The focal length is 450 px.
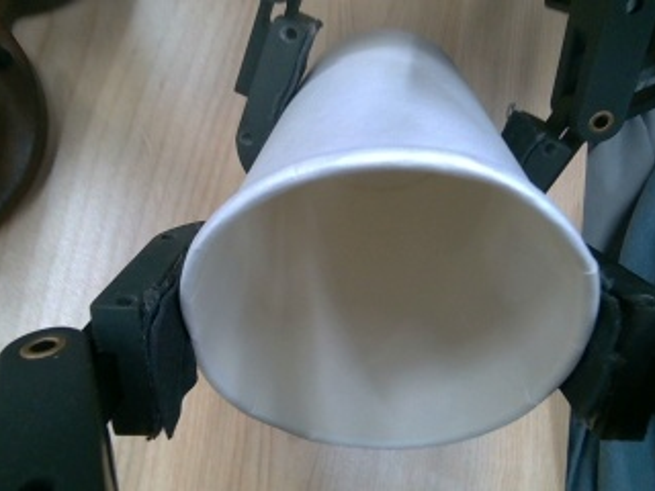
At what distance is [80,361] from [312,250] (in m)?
0.065

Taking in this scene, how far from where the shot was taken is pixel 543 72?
233mm

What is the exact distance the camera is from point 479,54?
0.224m

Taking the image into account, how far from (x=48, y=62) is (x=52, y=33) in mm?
12

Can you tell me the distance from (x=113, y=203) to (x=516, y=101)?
0.640 feet

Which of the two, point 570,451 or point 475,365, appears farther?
point 570,451

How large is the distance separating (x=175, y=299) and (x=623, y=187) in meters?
0.241

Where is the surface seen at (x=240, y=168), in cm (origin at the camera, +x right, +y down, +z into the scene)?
(-3.6, -3.2, 18.4)

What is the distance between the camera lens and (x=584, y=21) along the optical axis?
0.100 metres

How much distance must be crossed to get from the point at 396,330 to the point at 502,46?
0.192 meters

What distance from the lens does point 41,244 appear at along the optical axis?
0.524 feet

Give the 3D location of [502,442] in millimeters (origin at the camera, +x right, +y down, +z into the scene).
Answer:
(76, 86, 196)

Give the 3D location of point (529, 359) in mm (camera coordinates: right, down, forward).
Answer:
(36, 20, 80)

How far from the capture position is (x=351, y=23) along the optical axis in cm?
20.8

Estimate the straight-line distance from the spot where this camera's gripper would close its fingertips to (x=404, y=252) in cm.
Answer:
1.6

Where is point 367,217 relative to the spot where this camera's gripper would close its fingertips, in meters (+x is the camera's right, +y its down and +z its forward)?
(0.006, -0.016, 0.018)

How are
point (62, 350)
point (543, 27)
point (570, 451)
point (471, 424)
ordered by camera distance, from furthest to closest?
point (543, 27), point (570, 451), point (471, 424), point (62, 350)

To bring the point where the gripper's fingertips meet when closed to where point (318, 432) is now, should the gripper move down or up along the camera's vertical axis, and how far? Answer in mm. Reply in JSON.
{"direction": "down", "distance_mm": 29}

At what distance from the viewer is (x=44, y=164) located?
16.4 cm

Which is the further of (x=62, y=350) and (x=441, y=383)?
(x=441, y=383)

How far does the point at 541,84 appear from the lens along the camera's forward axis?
0.760 feet

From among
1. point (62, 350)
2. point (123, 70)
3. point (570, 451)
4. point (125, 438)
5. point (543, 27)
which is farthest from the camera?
point (543, 27)

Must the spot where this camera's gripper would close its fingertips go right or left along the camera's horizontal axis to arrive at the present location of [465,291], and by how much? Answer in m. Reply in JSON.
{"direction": "right", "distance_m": 0.024}

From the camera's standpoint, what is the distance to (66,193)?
165 millimetres

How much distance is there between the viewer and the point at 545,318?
0.257 ft

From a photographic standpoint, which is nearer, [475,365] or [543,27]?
[475,365]
